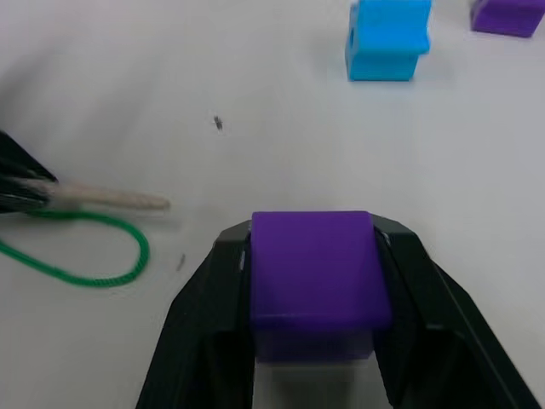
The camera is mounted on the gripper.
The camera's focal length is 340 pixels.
Determine the physical width of the purple block near x=314, y=271. In centimeters, please. Answer in JSON.
Answer: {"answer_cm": 2.9}
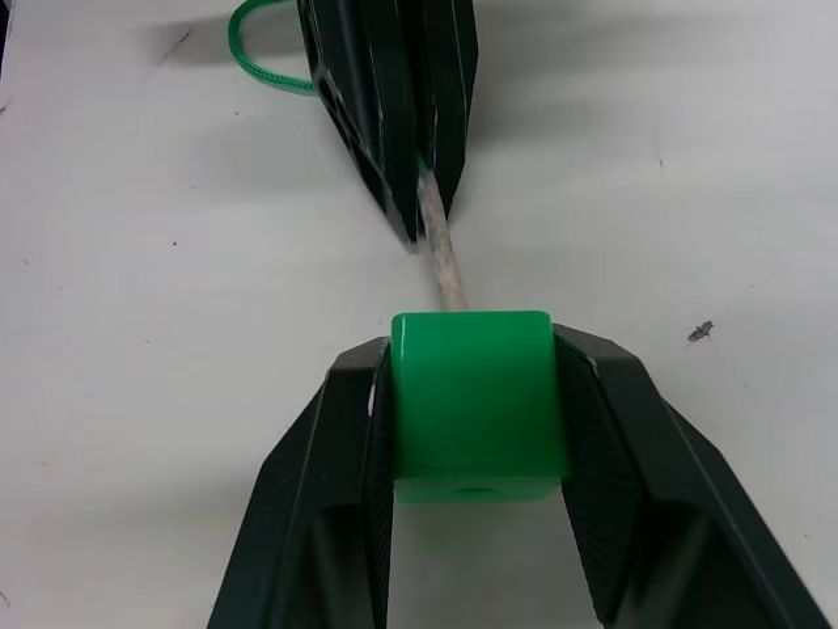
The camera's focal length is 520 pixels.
Determine the physical width of the green cube near x=473, y=399. In centimeters, please. Answer in JSON.
Answer: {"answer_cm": 2.5}
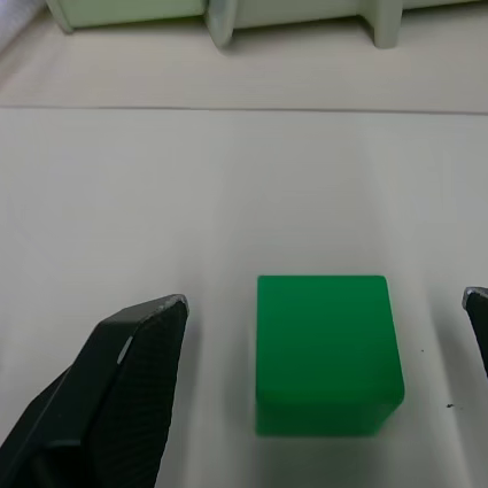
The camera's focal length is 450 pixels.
Determine the physical width of the dark green cube near x=326, y=353. In centimeters, please. Answer in JSON.
Answer: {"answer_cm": 2.7}
